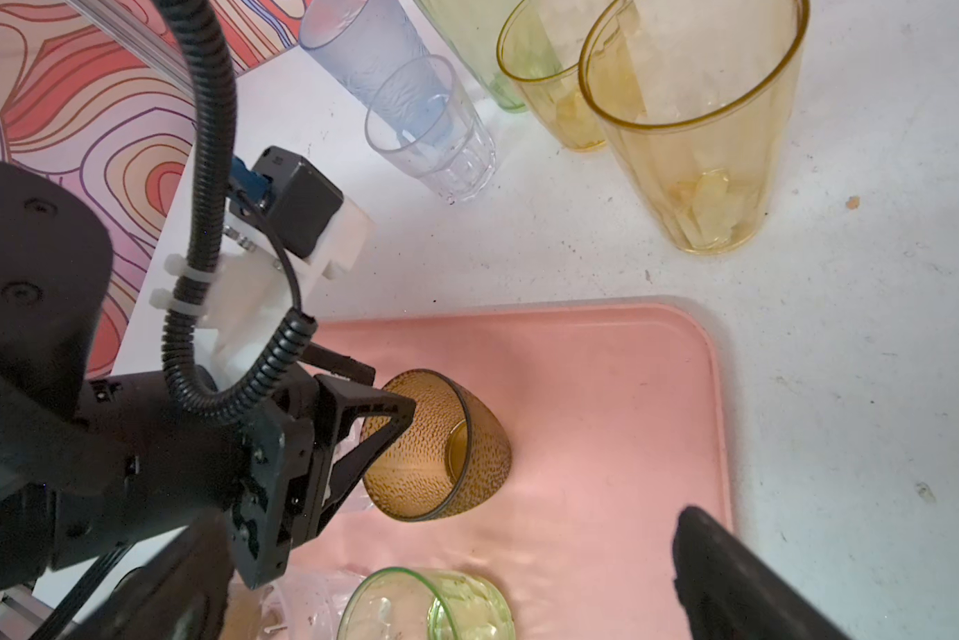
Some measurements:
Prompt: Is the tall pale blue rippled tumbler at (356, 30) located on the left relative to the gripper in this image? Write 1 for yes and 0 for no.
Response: 1

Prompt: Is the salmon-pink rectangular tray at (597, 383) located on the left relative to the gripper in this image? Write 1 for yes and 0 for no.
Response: 0

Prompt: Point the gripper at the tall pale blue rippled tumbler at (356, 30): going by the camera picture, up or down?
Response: Up in the wrist-cam view.

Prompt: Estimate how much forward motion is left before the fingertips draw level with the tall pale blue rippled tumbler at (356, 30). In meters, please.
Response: Roughly 0.318 m ahead of the tips.

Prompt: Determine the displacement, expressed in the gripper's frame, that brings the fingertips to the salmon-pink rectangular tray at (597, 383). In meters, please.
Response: It's 0.098 m to the right, 0.103 m down and 0.165 m forward in the gripper's frame.

